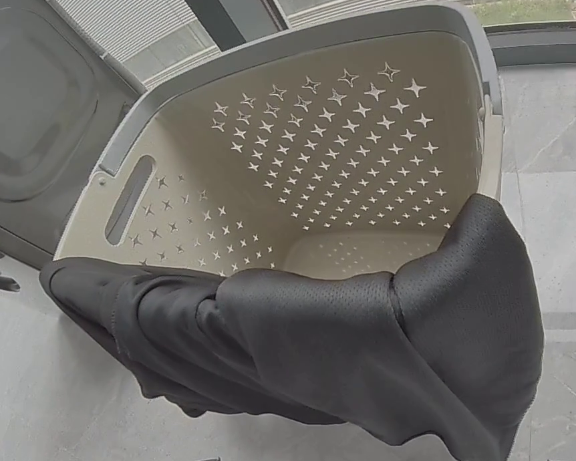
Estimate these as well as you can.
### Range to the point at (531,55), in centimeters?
Approximately 57.6 cm.

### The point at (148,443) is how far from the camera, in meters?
Its depth is about 0.607 m.

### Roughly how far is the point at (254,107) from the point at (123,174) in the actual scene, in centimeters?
I get 16.4 cm.

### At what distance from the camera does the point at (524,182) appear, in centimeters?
Approximately 47.6 cm.

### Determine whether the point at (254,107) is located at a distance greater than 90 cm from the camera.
nope

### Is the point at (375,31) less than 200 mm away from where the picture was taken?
nope

